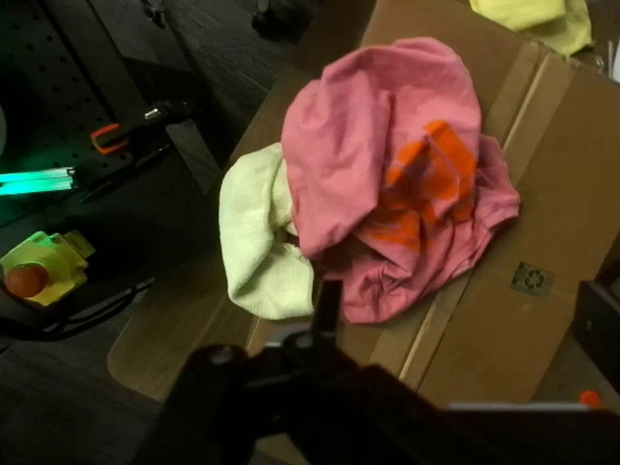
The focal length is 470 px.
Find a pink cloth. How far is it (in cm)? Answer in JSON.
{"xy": [398, 173], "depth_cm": 45.6}
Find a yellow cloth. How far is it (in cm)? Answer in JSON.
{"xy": [553, 20], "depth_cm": 72.0}
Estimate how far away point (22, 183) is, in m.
0.57
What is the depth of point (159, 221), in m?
0.64
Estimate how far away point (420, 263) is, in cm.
51.1
